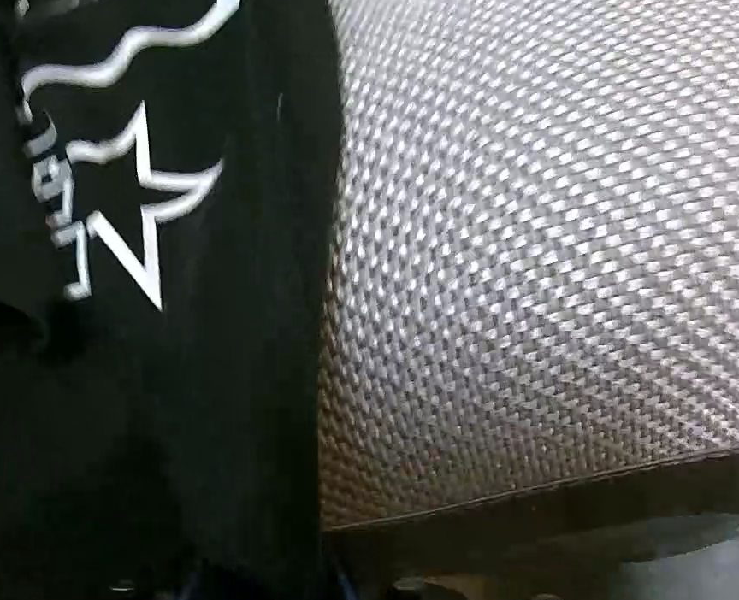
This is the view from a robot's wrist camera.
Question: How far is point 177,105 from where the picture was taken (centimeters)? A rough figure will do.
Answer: Roughly 19 cm.

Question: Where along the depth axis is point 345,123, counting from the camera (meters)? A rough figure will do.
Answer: I'd say 0.18 m.

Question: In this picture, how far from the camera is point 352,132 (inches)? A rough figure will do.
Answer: Point 352,132 sits about 7 in away.

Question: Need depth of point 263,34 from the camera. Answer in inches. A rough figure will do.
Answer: Point 263,34 sits about 7 in away.

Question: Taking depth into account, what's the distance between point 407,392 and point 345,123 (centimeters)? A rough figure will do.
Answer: I'd say 8 cm.

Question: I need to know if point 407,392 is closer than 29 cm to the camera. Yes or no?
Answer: Yes.

